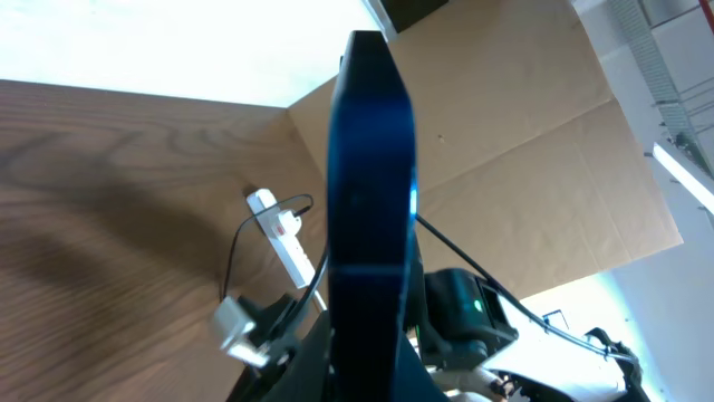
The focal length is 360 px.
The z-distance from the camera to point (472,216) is 101.3 centimeters.
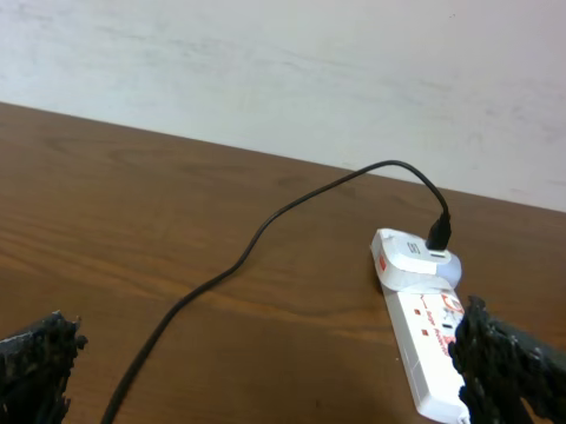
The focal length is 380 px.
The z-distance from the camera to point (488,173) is 62.5 centimeters.
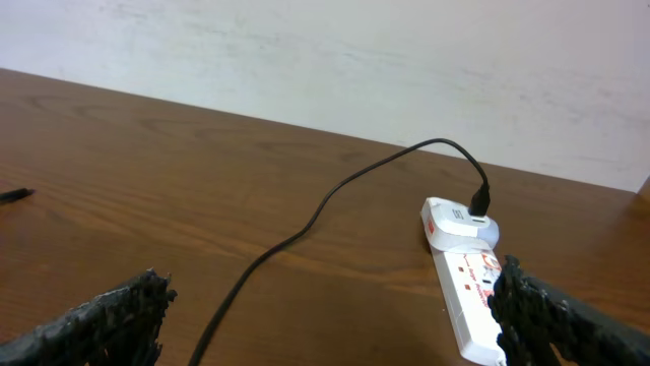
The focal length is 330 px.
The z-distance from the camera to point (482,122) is 58.1 centimeters.
